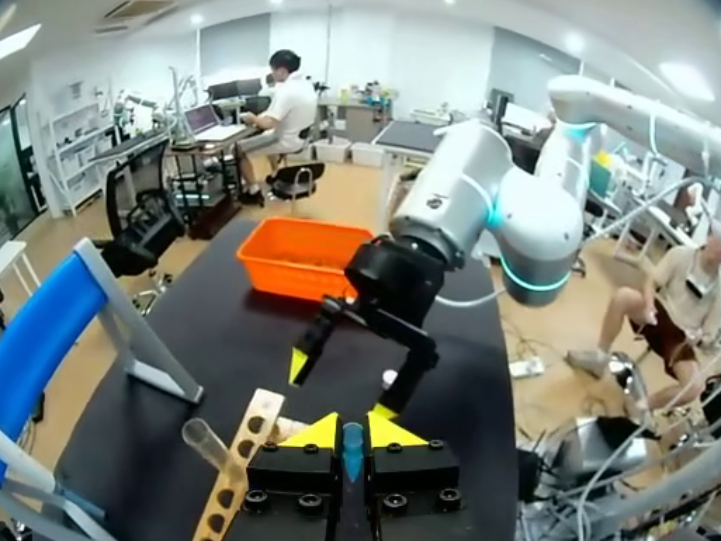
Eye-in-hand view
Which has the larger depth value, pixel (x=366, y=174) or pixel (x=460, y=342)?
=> pixel (x=366, y=174)
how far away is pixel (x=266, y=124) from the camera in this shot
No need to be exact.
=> 199 centimetres
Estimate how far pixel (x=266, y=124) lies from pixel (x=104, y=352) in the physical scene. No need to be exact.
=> 190 centimetres
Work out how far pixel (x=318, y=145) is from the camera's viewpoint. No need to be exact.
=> 346 centimetres
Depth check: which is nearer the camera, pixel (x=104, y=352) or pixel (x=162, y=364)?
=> pixel (x=162, y=364)
